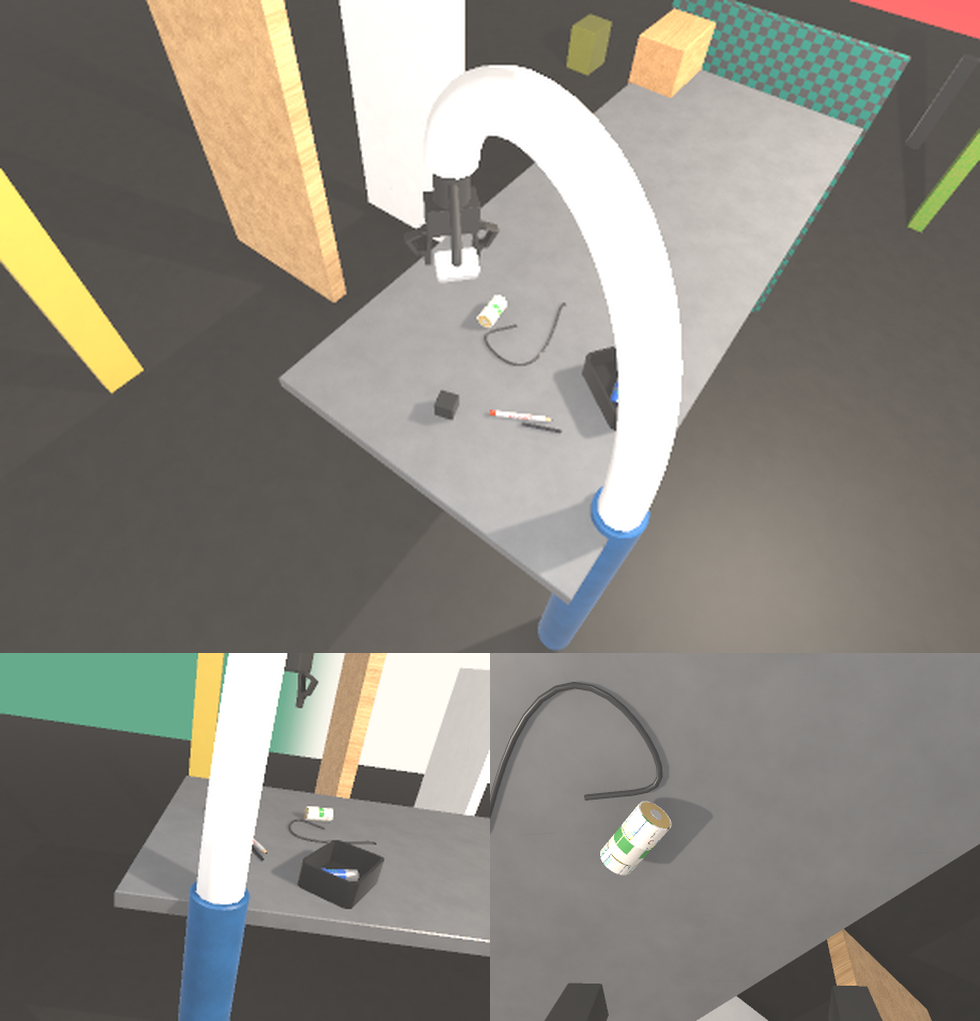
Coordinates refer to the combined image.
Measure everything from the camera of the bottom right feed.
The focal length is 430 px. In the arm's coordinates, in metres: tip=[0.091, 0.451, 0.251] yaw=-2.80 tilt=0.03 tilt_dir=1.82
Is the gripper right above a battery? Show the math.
Battery: pixel (635, 838)
Going straight down, the gripper lands at: (740, 740)
Gap right in the picture ≈ -0.086 m
Gap up in the picture ≈ -0.072 m
Picture right, in the arm's axes = (cos(yaw), sin(yaw)) = (cos(-2.80), sin(-2.80)) = (-0.942, -0.335)
Picture up, in the arm's axes = (-sin(yaw), cos(yaw)) = (0.335, -0.942)
Move = gap right * picture right + gap up * picture up = -0.086 * (-0.942, -0.335) + (-0.072) * (0.335, -0.942) = (0.057, 0.097) m
New position = tip + move = (0.091, 0.451) + (0.057, 0.097) = (0.148, 0.548) m
Length of the move = sqrt(0.057^2 + 0.097^2) = 0.113 m
Lined up (within 0.02 m)? 0.113 >= 0.02, so no
